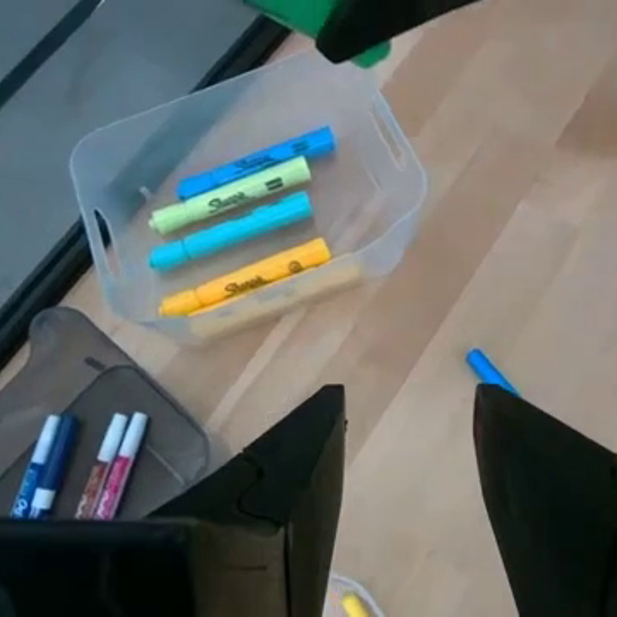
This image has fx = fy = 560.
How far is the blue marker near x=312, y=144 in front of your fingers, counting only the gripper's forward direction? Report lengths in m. Roughly 0.331 m ahead of the tips.
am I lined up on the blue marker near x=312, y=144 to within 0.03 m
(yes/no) no
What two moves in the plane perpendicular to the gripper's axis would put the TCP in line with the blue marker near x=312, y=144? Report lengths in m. Move 0.033 m to the left and 0.033 m up.
